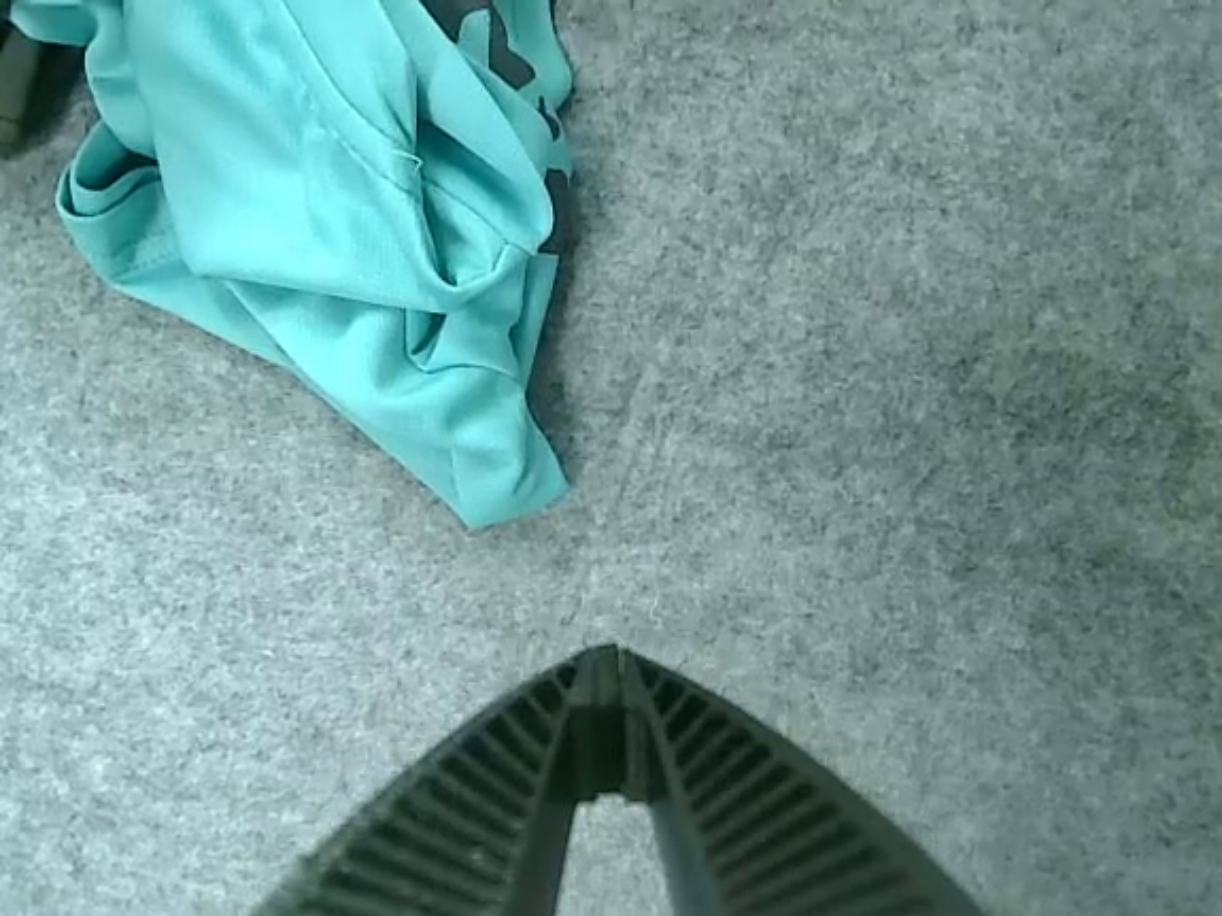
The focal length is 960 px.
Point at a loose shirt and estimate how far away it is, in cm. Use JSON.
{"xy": [343, 232], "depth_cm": 21.8}
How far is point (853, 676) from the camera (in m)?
0.260
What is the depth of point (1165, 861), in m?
0.262
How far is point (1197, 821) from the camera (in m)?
0.261
